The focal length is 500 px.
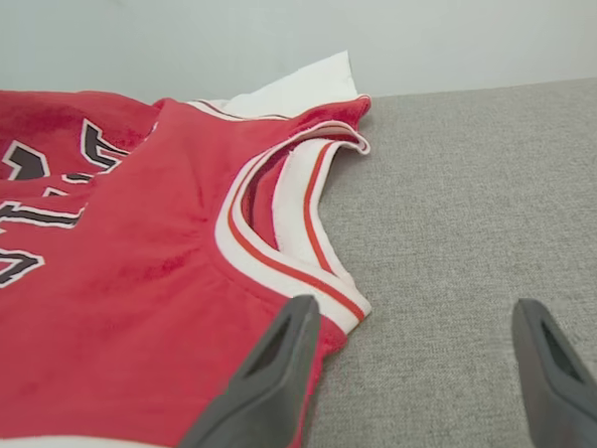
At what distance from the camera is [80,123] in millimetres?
343

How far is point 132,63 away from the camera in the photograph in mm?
625

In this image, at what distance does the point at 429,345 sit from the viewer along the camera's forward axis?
166 mm

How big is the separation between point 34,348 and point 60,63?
1.721ft

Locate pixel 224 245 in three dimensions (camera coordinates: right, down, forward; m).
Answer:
(-0.030, 0.009, 0.220)

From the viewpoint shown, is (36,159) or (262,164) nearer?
(262,164)

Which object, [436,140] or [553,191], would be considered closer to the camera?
[553,191]

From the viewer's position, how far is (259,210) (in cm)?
23.7

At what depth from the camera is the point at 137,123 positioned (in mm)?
353

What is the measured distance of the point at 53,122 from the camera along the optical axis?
0.336 metres

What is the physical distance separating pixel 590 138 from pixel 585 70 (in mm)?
335

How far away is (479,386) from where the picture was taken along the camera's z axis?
0.148 m

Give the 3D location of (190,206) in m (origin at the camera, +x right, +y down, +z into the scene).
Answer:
(-0.049, -0.008, 0.253)

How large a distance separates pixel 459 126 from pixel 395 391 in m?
0.211

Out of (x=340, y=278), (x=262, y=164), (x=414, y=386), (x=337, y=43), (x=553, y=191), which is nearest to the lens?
(x=414, y=386)

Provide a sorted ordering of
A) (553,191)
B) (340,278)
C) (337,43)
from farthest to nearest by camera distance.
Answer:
1. (337,43)
2. (553,191)
3. (340,278)

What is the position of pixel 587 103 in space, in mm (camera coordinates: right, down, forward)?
(200, -88, 319)

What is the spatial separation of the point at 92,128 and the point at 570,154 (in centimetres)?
28.6

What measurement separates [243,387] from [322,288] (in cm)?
9.8

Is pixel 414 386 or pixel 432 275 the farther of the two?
pixel 432 275

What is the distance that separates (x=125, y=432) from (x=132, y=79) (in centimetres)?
54.1

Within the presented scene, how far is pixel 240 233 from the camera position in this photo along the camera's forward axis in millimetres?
223

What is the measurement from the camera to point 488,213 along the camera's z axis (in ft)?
0.722
